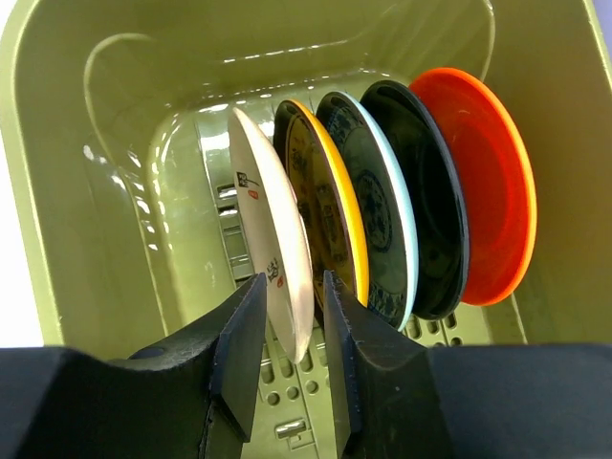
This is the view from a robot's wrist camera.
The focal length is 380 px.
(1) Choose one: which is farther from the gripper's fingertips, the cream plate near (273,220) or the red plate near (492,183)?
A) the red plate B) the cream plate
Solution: A
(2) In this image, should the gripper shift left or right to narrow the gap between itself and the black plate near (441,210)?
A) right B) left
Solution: A
